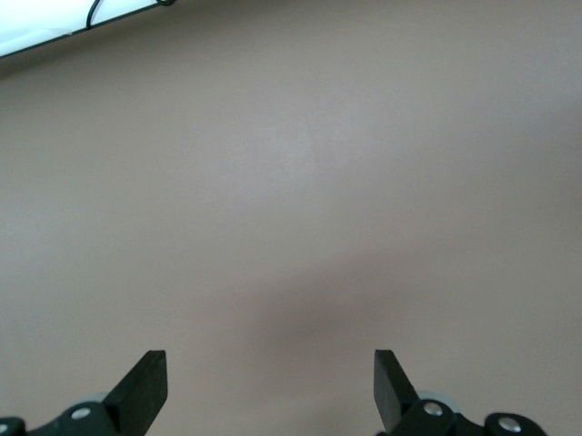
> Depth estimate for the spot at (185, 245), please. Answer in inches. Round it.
Approx. 24 in
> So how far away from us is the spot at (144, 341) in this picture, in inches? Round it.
Approx. 24 in
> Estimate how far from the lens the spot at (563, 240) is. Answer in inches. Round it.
Approx. 22 in
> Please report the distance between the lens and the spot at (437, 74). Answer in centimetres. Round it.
Approx. 55 cm
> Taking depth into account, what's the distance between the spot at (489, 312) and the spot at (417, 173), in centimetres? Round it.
Approx. 26 cm
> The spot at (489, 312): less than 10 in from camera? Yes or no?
No
